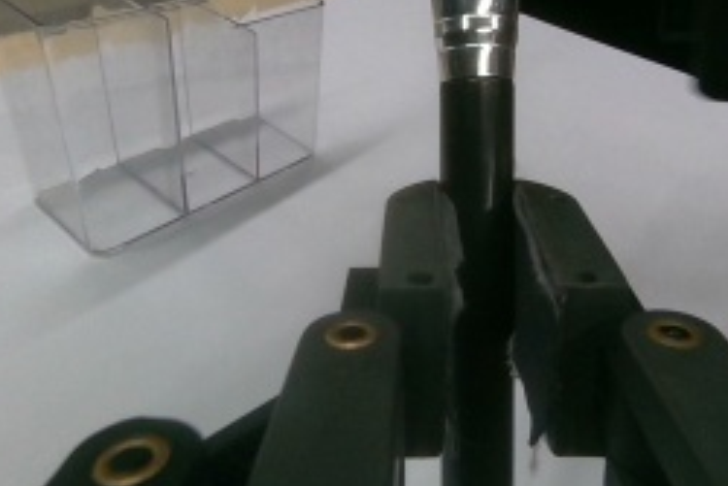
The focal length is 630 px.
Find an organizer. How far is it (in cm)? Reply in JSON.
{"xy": [155, 45], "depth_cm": 23.5}
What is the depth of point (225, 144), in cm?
28.5
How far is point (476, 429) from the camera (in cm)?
8.9
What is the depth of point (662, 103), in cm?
45.6
